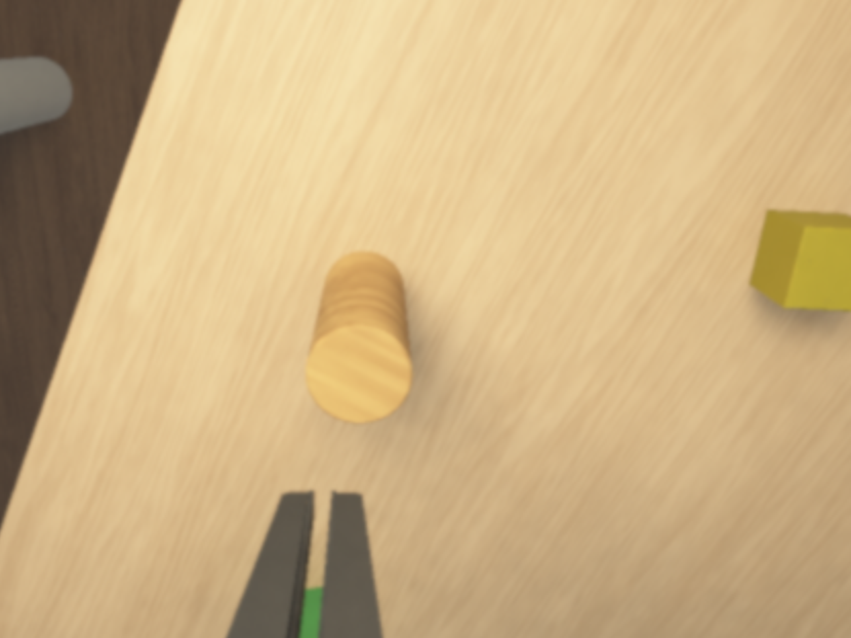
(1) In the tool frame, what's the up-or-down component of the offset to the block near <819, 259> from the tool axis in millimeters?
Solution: up by 9
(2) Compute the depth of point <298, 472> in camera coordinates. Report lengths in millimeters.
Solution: 314
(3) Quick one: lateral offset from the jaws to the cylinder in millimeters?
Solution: right by 6
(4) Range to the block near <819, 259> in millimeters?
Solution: 249
